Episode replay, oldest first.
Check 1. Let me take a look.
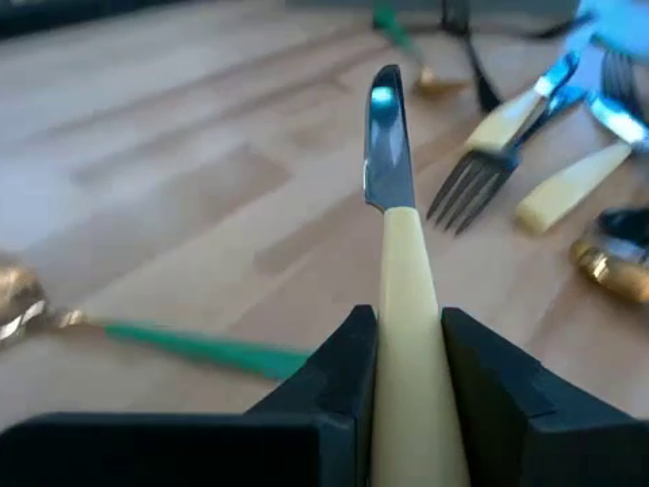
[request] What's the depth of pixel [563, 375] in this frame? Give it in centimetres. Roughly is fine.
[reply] approximately 16 cm
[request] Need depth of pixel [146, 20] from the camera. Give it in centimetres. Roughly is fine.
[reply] approximately 39 cm
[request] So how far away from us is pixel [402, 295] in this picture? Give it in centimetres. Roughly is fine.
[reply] approximately 10 cm
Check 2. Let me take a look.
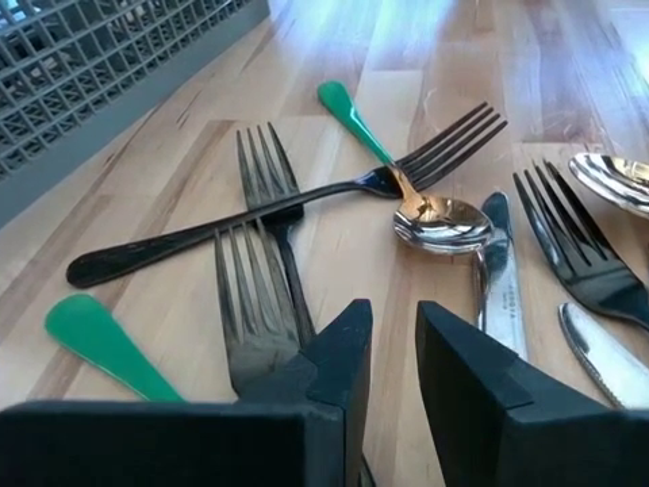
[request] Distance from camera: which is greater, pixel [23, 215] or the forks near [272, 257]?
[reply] pixel [23, 215]
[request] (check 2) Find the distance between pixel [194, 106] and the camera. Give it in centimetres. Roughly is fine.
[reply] approximately 30 cm
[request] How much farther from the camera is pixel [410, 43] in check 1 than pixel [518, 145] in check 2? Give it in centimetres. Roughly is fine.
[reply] 15 cm
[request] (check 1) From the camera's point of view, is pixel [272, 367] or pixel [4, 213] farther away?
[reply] pixel [4, 213]
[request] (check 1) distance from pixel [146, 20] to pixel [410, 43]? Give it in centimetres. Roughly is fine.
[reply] approximately 23 cm
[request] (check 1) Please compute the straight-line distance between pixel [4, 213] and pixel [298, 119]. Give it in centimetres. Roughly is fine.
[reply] approximately 17 cm
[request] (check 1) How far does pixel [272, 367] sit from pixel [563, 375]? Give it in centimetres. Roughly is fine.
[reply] approximately 11 cm
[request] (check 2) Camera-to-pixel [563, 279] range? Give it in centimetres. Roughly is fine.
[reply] approximately 16 cm
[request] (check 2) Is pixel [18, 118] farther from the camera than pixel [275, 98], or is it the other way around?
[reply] pixel [275, 98]
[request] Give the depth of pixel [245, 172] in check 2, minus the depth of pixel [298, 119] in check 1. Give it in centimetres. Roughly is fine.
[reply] -5 cm
